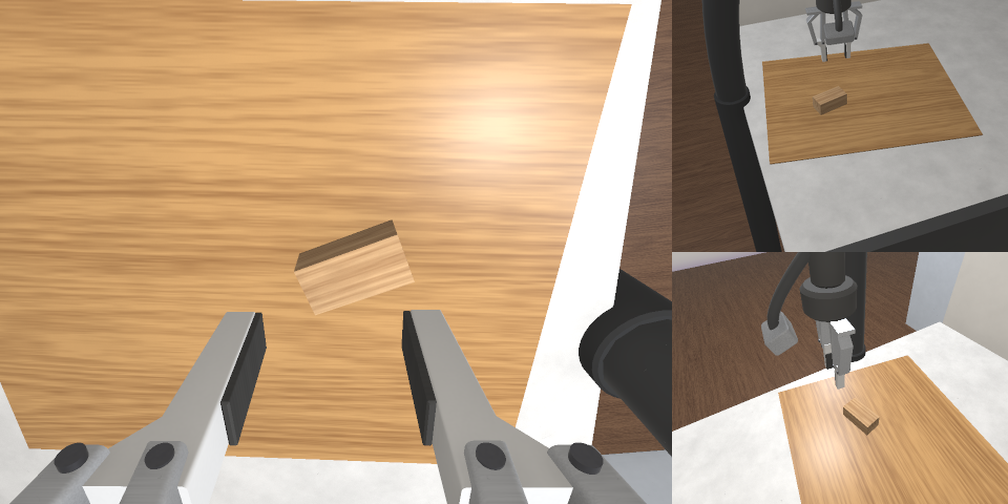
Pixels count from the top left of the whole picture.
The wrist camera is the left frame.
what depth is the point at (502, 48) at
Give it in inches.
9.2 in from the camera.
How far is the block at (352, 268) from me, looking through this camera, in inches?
Approximately 10.2 in.
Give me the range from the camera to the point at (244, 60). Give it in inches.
I'd say 9.5 in.
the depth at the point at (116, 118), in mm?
About 257 mm from the camera.
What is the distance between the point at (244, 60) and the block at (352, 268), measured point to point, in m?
It comes to 0.154 m.
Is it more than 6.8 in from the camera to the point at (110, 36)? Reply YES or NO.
YES
